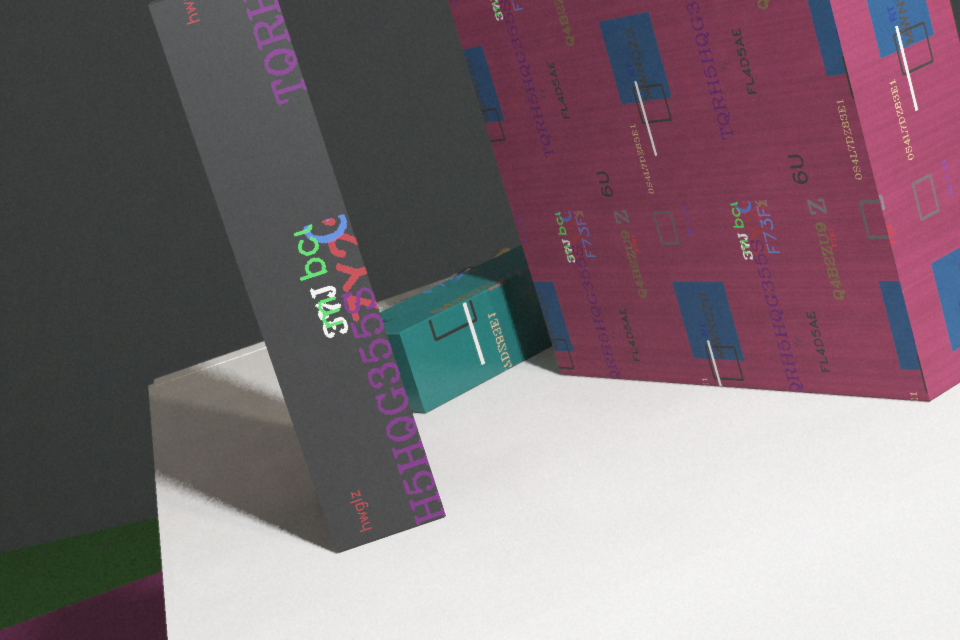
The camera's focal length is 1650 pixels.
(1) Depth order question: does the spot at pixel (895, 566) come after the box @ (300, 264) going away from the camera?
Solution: no
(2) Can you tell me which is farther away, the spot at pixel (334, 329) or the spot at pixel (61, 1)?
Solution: the spot at pixel (61, 1)
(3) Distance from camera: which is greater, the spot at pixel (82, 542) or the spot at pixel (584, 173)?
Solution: the spot at pixel (82, 542)
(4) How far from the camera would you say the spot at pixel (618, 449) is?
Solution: roughly 579 mm
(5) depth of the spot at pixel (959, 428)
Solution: roughly 503 mm
